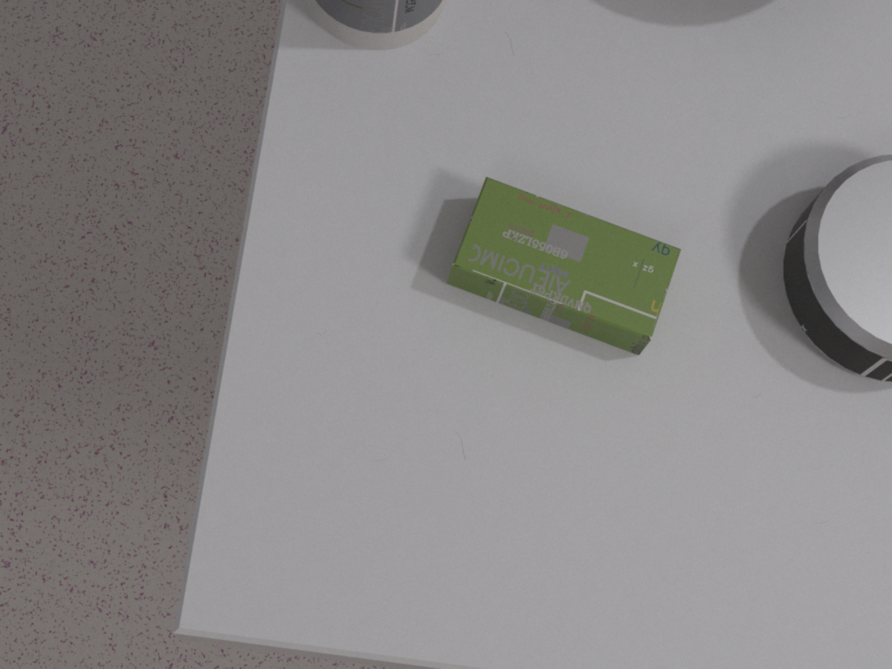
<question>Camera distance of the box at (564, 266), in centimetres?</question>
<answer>Roughly 58.0 cm from the viewpoint.</answer>
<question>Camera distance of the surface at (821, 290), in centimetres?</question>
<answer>Roughly 57.6 cm from the viewpoint.</answer>
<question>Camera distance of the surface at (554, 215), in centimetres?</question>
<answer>Roughly 58.5 cm from the viewpoint.</answer>
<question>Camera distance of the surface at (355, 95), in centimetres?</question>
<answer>Roughly 61.7 cm from the viewpoint.</answer>
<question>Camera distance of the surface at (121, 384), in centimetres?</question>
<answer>Roughly 150.6 cm from the viewpoint.</answer>
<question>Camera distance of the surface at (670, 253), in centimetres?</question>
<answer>Roughly 58.6 cm from the viewpoint.</answer>
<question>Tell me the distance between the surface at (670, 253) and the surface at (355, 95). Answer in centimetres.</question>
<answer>Around 14.2 cm.</answer>
